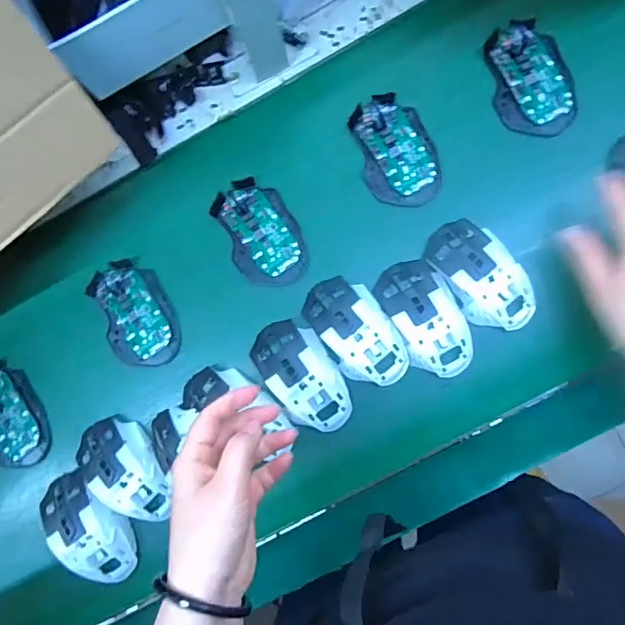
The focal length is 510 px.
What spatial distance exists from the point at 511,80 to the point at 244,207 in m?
0.291

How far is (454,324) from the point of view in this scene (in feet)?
1.561

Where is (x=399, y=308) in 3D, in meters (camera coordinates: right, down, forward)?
(0.081, -0.004, 0.476)

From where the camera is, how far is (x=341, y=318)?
0.477 meters

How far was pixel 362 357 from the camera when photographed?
1.557 ft

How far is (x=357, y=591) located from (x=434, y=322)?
23.2 cm

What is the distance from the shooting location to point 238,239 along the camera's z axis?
0.516 m

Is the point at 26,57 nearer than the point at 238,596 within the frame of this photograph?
No

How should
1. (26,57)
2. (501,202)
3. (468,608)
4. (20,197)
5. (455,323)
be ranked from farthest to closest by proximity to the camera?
(501,202), (455,323), (20,197), (26,57), (468,608)

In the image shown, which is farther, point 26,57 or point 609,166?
point 609,166

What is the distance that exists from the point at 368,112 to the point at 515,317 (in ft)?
0.800

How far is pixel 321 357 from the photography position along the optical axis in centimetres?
48.1

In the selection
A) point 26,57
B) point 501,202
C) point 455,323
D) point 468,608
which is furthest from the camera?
point 501,202

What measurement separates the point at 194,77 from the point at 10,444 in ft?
1.416

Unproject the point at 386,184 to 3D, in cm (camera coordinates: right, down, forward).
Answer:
(7.3, -12.8, 51.0)

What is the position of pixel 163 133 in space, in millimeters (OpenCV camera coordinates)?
(-159, -192, 539)

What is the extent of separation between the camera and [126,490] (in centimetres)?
48.6

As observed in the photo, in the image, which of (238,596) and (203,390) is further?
(203,390)

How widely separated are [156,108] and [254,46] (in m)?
0.125

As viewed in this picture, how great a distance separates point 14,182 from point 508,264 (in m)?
0.430

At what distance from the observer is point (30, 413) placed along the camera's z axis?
52.6 centimetres

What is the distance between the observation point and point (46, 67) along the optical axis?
38.3cm

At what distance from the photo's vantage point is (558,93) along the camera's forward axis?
49.6cm
